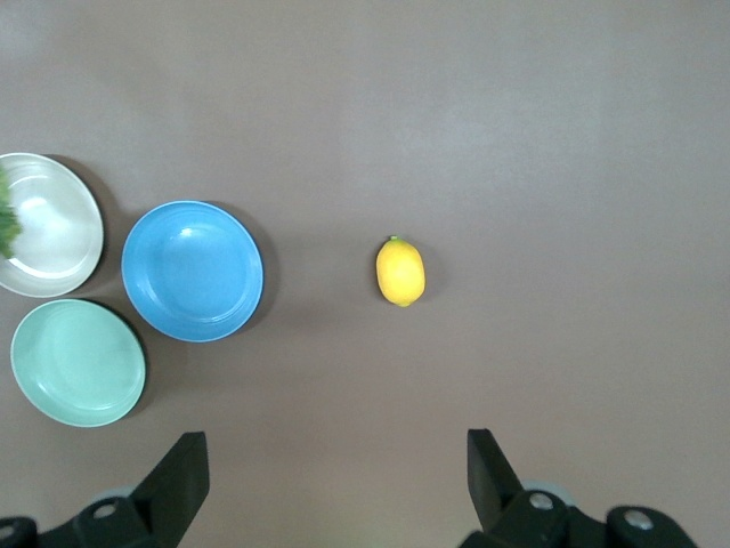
the depth at the spot at pixel <666, 399>?
Answer: 62.3 centimetres
Tell me how far into the scene the spot at pixel <440, 506> sits, measured from the camera.
Answer: 67.8 centimetres
please estimate depth for the spot at pixel <681, 352>
Answer: 60.9 centimetres
How far is the spot at pixel <625, 248> located from the spot at pixel <200, 109>?
Answer: 59.8 centimetres
How far does the camera sit from the spot at pixel <595, 113>?
Answer: 55.7 centimetres
How far back from the lens is the spot at pixel <298, 266>?
Answer: 61.9 centimetres
Distance between the spot at pixel <298, 266> and the spot at pixel <681, 352> please
Answer: 54.8 centimetres
